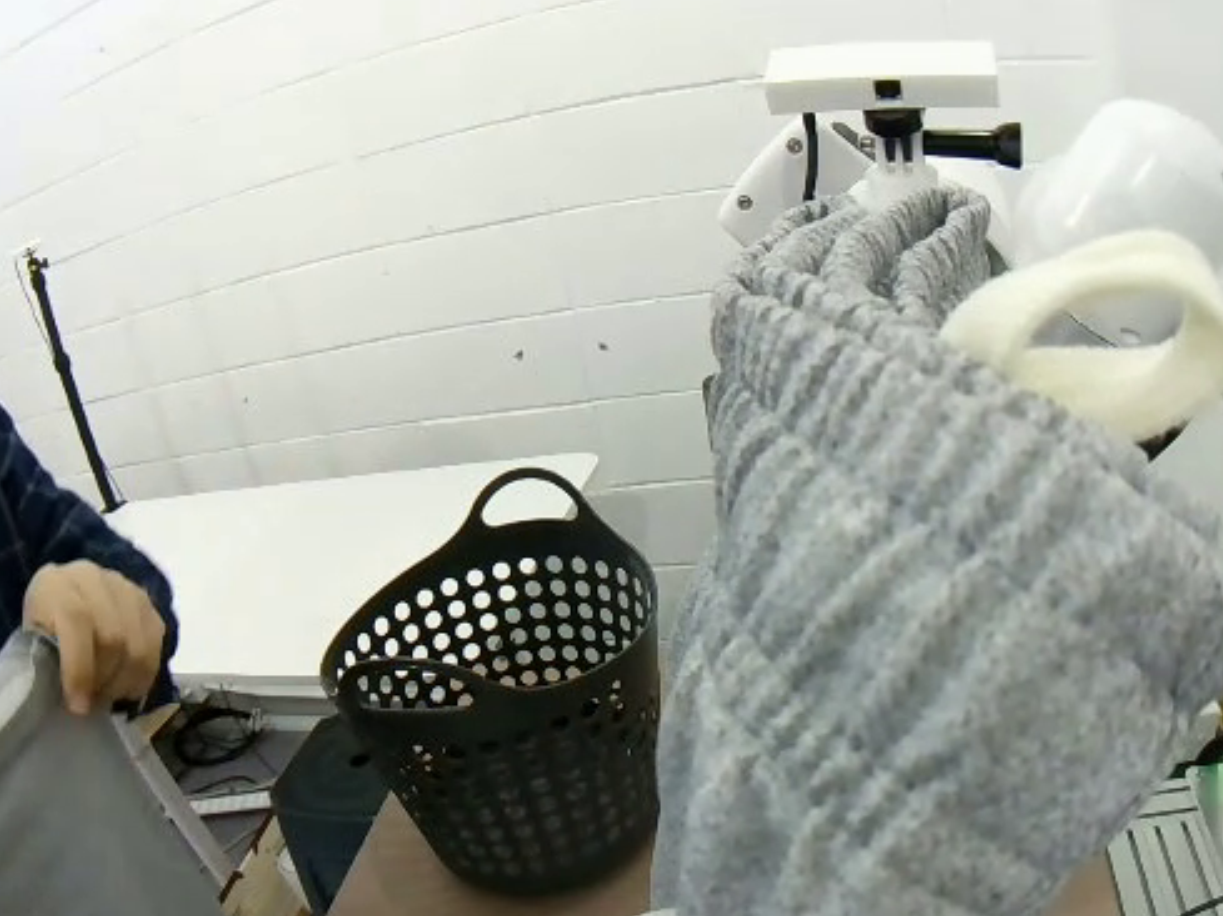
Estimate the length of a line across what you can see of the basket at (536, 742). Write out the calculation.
Physical size ≈ 23.3 cm
Opposite edges: (410, 813), (654, 579)
Size in pixels = √((654 − 410)² + (813 − 579)²) = 338 px
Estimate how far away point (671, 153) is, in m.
1.507
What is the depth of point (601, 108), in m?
1.485
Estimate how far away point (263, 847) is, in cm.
169.5
